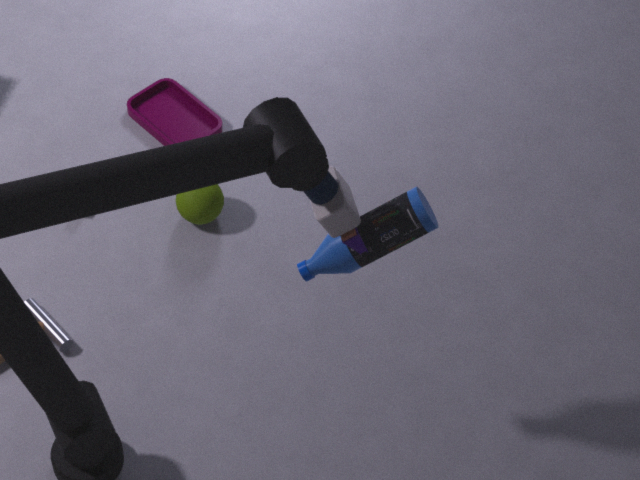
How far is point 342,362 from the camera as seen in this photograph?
2291 mm

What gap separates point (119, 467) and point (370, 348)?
457mm

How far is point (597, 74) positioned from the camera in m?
2.73

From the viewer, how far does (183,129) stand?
260.4 centimetres

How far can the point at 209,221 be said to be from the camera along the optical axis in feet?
8.01

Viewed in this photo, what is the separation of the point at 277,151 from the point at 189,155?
0.12 metres

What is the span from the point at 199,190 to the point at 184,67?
15.36 inches

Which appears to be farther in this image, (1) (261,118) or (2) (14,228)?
(1) (261,118)

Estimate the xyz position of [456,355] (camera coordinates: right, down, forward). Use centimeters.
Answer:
(22.4, 19.0, 230.6)

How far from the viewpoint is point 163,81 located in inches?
104.69

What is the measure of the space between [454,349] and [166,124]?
0.71m

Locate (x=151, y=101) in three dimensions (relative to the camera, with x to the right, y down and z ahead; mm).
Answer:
(-318, -261, 2647)

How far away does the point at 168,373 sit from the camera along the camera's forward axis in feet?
7.45

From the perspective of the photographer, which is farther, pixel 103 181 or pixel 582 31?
pixel 582 31

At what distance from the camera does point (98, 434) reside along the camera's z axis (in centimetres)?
203.4

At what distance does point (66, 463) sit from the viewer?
2123 millimetres

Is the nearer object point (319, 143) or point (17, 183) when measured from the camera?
point (17, 183)
